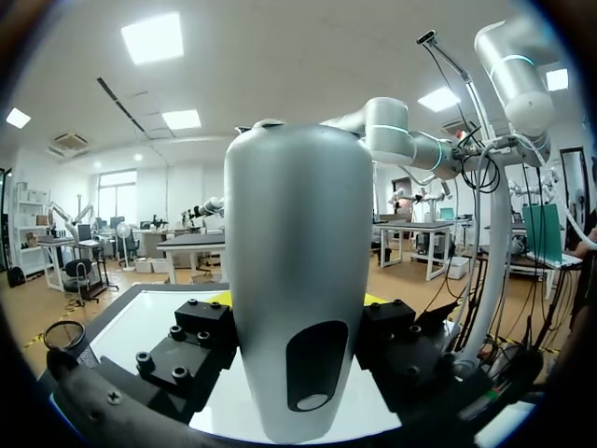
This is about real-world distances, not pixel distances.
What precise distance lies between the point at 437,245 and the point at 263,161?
364.0cm

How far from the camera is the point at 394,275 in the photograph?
2676 millimetres

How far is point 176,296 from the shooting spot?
0.48m

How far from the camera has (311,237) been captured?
61 millimetres

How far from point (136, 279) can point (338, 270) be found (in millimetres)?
3717

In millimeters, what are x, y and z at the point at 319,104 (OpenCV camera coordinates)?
(331, -1729, 2629)

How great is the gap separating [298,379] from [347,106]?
327.8cm

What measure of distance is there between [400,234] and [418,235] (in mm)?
417

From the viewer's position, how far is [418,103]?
2266mm

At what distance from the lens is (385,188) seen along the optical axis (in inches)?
212.31

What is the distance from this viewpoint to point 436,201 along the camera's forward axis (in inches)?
116.96

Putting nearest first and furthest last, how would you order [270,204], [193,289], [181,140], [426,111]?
[270,204], [193,289], [426,111], [181,140]

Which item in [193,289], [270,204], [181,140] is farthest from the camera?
[181,140]

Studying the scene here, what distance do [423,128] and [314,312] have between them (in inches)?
175.01

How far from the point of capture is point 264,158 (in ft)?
0.20

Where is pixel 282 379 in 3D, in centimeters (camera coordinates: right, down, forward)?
(-0.7, 7.1, 6.5)

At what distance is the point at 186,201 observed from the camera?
4530mm

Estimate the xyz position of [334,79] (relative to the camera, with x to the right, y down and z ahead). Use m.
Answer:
(0.458, -1.720, 1.988)

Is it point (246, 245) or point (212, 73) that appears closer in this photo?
point (246, 245)

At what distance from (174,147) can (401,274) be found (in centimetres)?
493.3

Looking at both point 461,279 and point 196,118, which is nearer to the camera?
point 461,279

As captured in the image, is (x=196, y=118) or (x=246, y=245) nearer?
(x=246, y=245)

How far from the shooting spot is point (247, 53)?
143.6 cm
